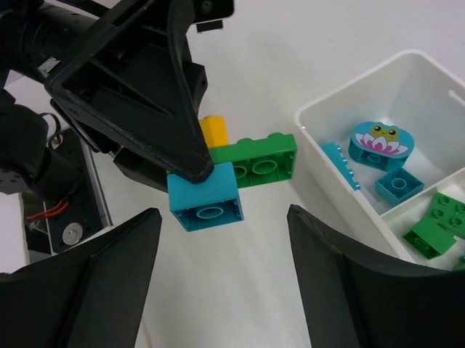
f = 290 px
Question: Imagine sliding the green block at pixel (x=262, y=161) to where the yellow brick at pixel (x=213, y=125) is: how far left/right, up/down and forward/back does it go, by the camera's axes? Use cm. Use signs: + is left and up and forward. Return JSON.
Answer: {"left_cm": 2.5, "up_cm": 1.9, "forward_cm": 0.5}

Question: Are the jaws located left of the green lego at pixel (x=446, y=209) in this frame? Return JSON.
Answer: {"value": true}

Question: So to get the yellow brick at pixel (x=213, y=125) to the green lego at pixel (x=446, y=209), are we moving it closer to the camera or farther from the camera? Return JSON.
Answer: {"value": "farther"}

Question: Judging by the image, which way, down or up, should the yellow brick at pixel (x=213, y=125) go to reach the green lego at pixel (x=446, y=209)? Return JSON.
Answer: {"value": "down"}

